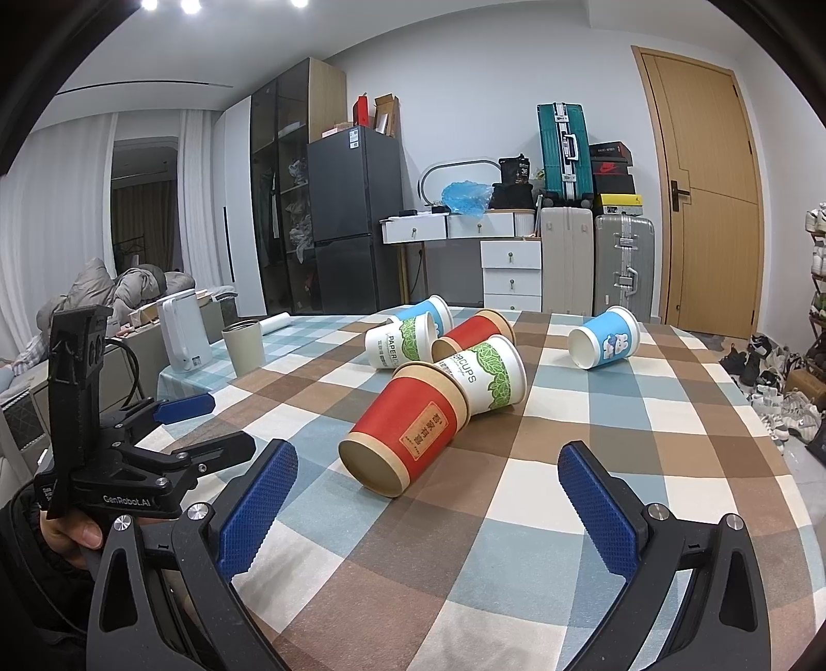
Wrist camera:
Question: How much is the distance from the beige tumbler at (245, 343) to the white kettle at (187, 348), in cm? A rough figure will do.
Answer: 33 cm

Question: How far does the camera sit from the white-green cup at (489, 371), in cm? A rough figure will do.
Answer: 28 cm

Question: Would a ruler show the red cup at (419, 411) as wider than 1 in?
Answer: yes

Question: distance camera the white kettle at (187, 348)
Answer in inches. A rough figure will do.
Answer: 29 in

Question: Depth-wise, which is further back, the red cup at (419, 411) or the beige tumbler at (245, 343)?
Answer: the beige tumbler

